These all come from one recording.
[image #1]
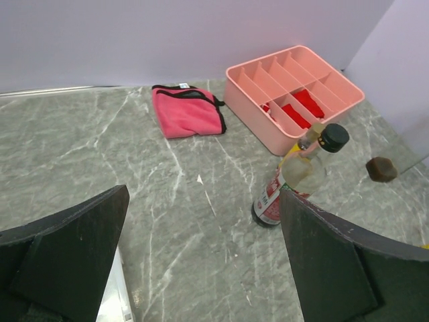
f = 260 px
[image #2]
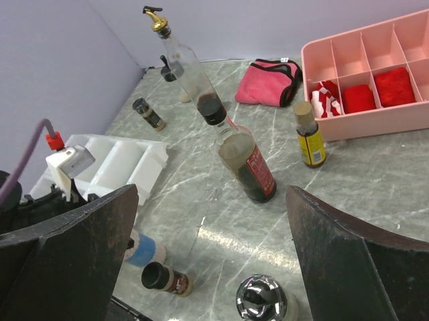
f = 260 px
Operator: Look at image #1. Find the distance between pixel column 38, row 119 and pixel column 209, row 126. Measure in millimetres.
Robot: 357 mm
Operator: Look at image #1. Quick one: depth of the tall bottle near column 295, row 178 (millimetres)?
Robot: 370 mm
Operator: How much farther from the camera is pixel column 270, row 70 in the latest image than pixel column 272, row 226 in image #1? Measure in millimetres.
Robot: 184 mm
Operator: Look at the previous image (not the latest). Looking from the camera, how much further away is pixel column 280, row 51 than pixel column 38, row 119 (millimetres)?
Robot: 163 mm
